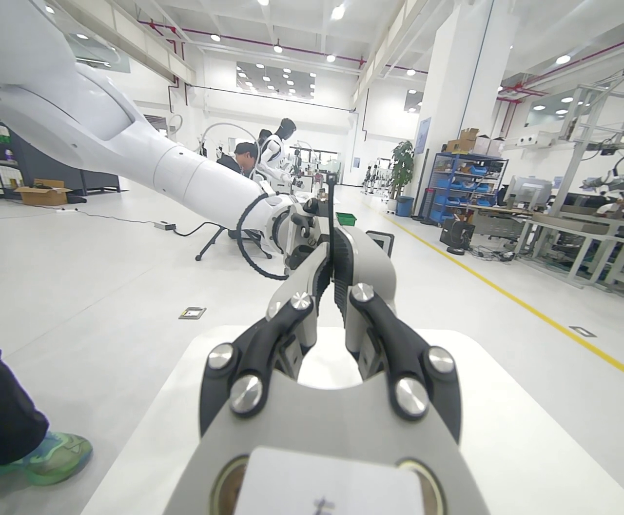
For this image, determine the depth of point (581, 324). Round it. 1.9 meters
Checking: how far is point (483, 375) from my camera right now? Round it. 0.4 meters
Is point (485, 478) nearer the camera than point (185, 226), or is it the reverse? Point (485, 478)
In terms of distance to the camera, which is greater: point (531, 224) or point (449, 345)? Point (531, 224)
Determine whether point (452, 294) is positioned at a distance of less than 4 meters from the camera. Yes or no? Yes
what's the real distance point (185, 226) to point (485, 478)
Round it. 3.6 meters
